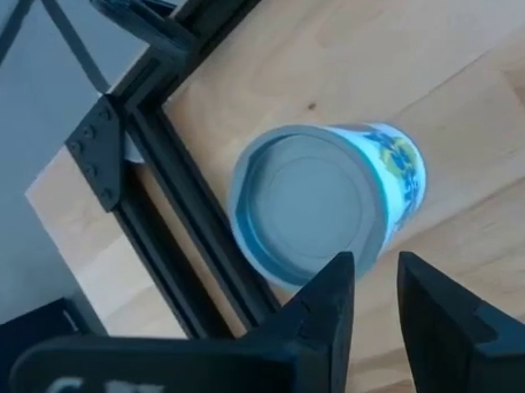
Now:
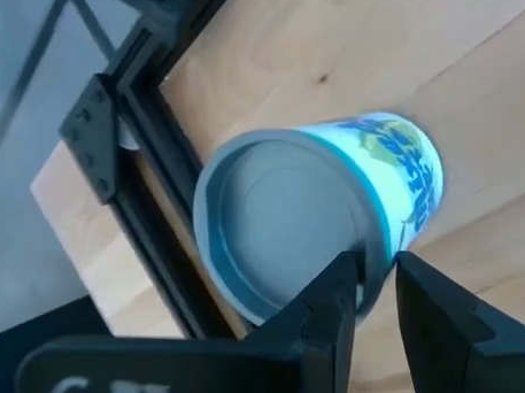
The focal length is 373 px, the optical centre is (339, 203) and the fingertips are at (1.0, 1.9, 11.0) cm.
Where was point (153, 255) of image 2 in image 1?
[154, 256]
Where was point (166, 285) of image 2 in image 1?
[166, 284]
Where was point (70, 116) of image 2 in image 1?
[77, 131]
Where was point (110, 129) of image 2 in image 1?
[117, 144]
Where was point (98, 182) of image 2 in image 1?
[103, 190]
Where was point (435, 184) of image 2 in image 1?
[418, 197]
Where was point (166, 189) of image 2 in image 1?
[168, 196]
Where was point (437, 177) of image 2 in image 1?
[420, 192]
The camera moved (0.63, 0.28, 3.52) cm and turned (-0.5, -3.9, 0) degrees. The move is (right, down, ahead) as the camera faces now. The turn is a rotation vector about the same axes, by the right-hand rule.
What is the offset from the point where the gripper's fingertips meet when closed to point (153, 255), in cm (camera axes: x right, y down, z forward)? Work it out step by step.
Match in image 1: (154, 256)
Lens distortion: small
Without the rotation = (154, 256) rotated by (0.5, 3.9, 0) degrees = (185, 251)
Shift in x = 185 - 153 = 32 px
Pixels from centre = 185 - 339 = -154 px
Depth = (focal length × move right - pixels from centre × move ahead) / shift = (373 × 0.63 - (-154) × 3.52) / 32 = (234.99 - (-542.08)) / 32 = 777.07 / 32 = 24.3 cm
Right of the camera ≈ -12.3 cm
Down from the camera ≈ 3.4 cm
From the fingertips = (right, down, depth) - fingertips = (-12.3, 3.4, 24.3) - (1.0, 1.9, 11.0) = (-13.3, 1.5, 13.3) cm
Would the fingertips close on that exact spot? no
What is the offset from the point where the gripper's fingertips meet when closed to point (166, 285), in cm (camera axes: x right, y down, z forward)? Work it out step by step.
Match in image 1: (166, 284)
Lens distortion: small
Without the rotation = (166, 284) rotated by (0.5, 3.9, 0) degrees = (196, 278)
Shift in x = 196 - 166 = 30 px
Pixels from centre = 196 - 339 = -143 px
Depth = (focal length × move right - pixels from centre × move ahead) / shift = (373 × 0.63 - (-143) × 3.52) / 30 = (234.99 - (-503.36)) / 30 = 738.35 / 30 = 24.6 cm
Right of the camera ≈ -11.6 cm
Down from the camera ≈ 5.4 cm
From the fingertips = (right, down, depth) - fingertips = (-11.6, 5.4, 24.6) - (1.0, 1.9, 11.0) = (-12.6, 3.5, 13.6) cm
Would the fingertips close on that exact spot? no
